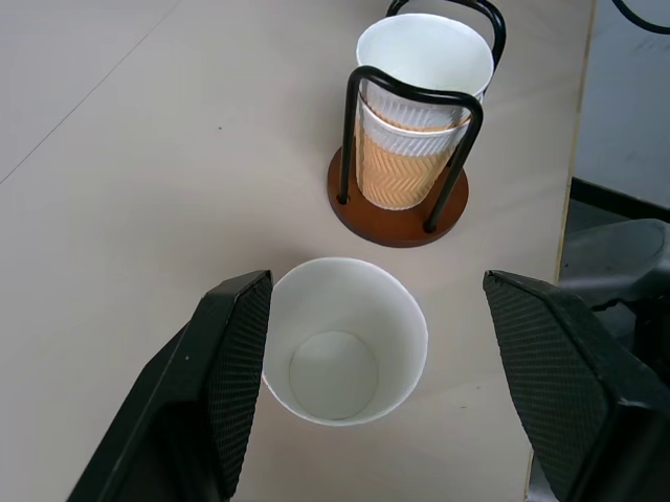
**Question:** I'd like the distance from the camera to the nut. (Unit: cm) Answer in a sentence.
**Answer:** I can't tell, because I don't see any nut.

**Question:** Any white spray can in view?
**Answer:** nope

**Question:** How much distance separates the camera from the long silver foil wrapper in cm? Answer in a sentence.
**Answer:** There isn't a long silver foil wrapper in this view.

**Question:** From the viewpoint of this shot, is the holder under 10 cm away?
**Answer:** nope

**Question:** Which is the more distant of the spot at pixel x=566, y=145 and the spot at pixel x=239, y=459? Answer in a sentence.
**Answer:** Checking the spot at pixel x=566, y=145 against the spot at pixel x=239, y=459, the farther from the camera turns out to be the spot at pixel x=566, y=145.

